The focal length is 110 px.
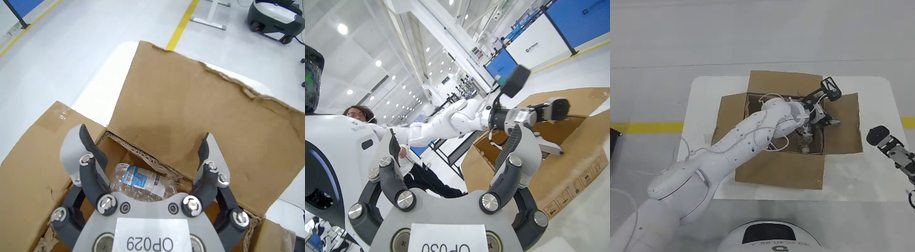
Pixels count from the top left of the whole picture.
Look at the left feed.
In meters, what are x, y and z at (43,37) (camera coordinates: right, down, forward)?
(-1.540, -1.353, 1.506)

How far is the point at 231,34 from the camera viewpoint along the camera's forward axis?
1.384 m

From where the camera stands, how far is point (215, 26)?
4.693 ft

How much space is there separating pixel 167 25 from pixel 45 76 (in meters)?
1.659

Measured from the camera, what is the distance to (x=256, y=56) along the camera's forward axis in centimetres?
122.5

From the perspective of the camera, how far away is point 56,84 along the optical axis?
119.4 cm

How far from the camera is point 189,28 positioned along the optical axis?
144.3 centimetres

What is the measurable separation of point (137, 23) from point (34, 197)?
2.049 meters

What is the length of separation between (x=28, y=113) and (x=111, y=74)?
128.2 cm

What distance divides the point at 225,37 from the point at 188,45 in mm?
556

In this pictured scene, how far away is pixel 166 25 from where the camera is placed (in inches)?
58.01

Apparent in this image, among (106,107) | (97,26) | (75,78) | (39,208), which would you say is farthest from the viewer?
(97,26)

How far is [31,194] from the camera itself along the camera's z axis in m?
0.134

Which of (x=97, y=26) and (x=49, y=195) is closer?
(x=49, y=195)

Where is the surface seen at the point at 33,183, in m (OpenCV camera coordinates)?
(-0.152, 0.072, 0.139)

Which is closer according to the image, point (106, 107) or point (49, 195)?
point (49, 195)

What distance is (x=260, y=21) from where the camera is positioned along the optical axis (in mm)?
1274
